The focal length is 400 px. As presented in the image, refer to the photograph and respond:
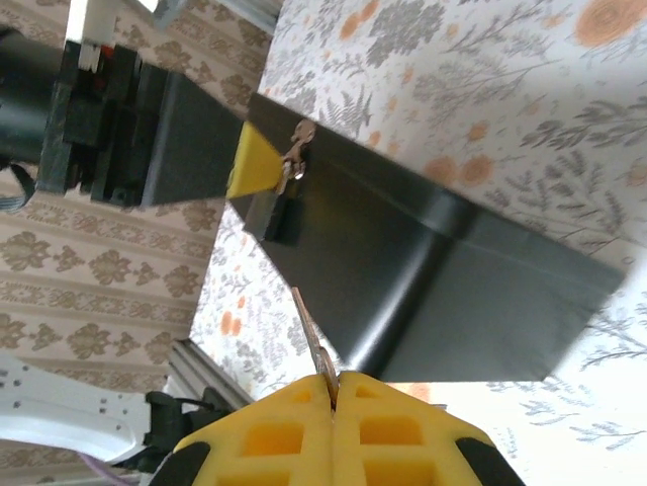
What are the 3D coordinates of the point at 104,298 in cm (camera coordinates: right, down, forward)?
(-41.9, 10.5, 74.0)

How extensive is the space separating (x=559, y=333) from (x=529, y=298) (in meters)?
0.06

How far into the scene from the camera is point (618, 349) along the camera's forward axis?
0.24m

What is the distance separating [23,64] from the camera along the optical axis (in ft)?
0.52

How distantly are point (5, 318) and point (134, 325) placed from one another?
8.01 inches

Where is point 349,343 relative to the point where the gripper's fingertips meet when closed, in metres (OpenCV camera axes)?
(0.008, 0.006, 0.072)

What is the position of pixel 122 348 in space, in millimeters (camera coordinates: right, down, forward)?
(-398, 207, 764)

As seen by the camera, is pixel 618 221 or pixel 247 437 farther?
pixel 618 221

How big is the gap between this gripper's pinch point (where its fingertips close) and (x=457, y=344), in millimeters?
103

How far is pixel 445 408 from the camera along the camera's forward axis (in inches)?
12.38

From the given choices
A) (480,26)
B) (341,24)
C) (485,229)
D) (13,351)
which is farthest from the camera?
(13,351)

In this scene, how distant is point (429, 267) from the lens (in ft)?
0.48

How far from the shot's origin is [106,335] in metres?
0.75

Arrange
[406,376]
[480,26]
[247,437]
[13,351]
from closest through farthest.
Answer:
[247,437]
[406,376]
[480,26]
[13,351]

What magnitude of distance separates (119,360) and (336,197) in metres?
0.75

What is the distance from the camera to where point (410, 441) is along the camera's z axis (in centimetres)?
7.1

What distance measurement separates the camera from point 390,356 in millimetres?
159

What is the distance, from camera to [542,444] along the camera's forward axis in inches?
10.04

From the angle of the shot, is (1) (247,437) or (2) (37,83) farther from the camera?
(2) (37,83)

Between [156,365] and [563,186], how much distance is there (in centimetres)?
79.2

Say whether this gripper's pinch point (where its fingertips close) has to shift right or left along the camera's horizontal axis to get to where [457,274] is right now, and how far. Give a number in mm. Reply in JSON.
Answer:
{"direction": "right", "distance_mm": 50}

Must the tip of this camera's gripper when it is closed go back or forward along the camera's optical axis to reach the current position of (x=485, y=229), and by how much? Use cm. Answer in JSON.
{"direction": "forward", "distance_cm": 5.5}

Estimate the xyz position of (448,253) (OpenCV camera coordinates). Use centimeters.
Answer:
(4.5, 0.4, 14.6)

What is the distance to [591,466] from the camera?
23.3 cm

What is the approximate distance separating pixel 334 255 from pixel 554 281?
4.39 inches

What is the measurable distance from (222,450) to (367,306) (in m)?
0.11

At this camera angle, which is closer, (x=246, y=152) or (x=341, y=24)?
(x=246, y=152)
